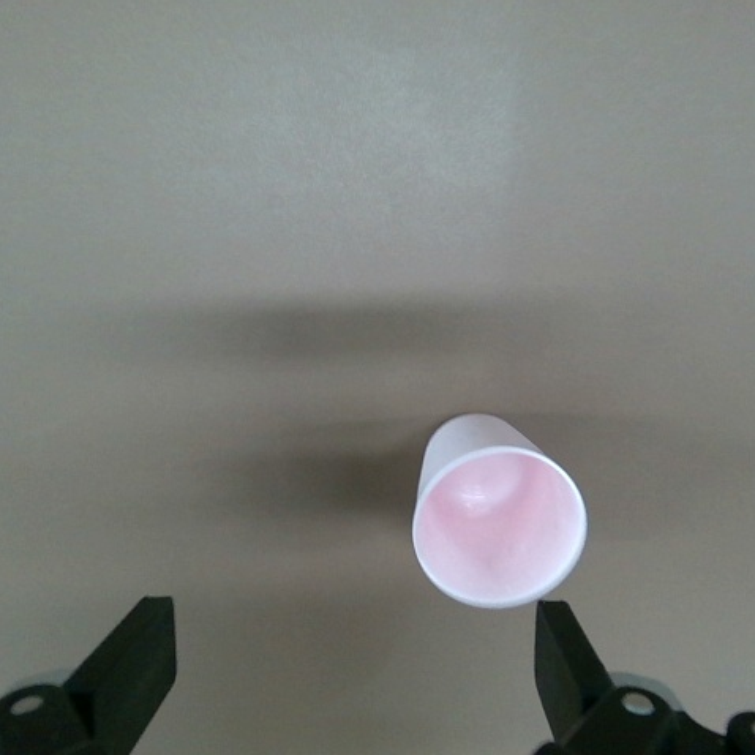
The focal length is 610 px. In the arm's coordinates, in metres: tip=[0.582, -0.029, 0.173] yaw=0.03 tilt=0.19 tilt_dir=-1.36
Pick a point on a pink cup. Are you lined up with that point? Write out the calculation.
Pink cup: at (498, 522)
Where the gripper would land: (365, 409)
Error right in the image: about 0.071 m
Error up in the image: about -0.061 m
Image right, in the arm's axes = (cos(yaw), sin(yaw)) = (cos(0.03), sin(0.03)) = (1.000, 0.030)
Image up, in the arm's axes = (-sin(yaw), cos(yaw)) = (-0.030, 1.000)
Move = error right * image right + error up * image up = 0.071 * (1.000, 0.030) + (-0.061) * (-0.030, 1.000) = (0.073, -0.059) m
New position = tip + move = (0.582, -0.029) + (0.073, -0.059) = (0.655, -0.088) m
Length of the move = sqrt(0.073^2 + (-0.059)^2) = 0.094 m
Lined up (within 0.02 m)? 0.094 >= 0.02, so no
